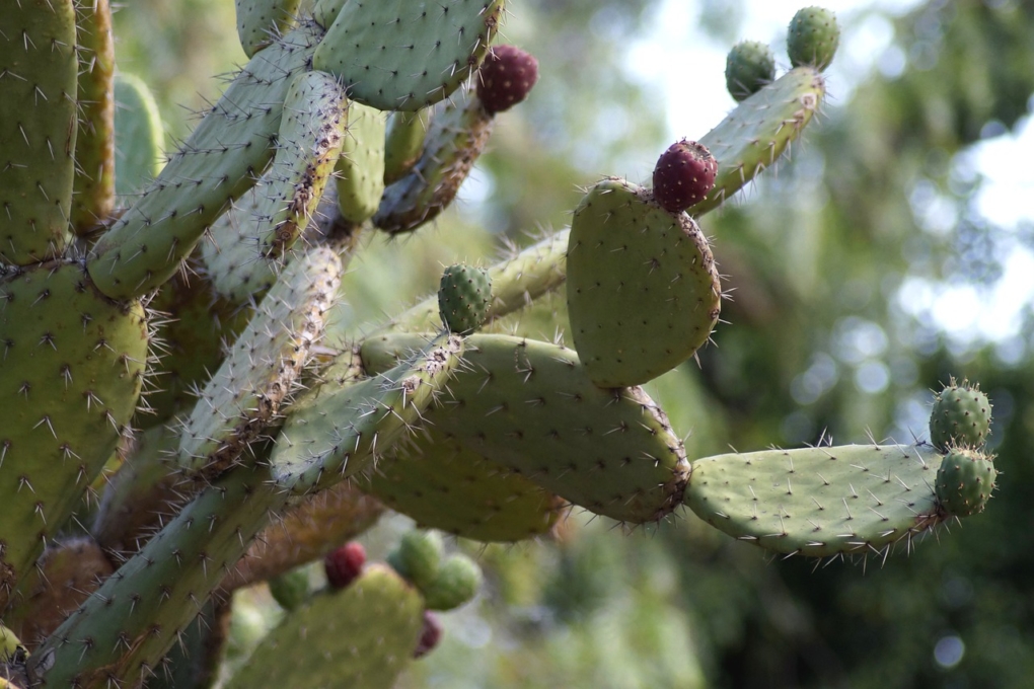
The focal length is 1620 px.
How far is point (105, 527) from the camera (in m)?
1.334
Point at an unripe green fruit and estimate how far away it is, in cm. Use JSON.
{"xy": [464, 298], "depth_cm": 112.2}
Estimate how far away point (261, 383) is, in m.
1.190
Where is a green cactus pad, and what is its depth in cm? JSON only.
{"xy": [555, 424], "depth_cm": 117.2}
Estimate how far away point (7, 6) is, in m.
1.109
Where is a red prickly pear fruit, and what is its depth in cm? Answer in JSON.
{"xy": [683, 175], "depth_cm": 105.4}
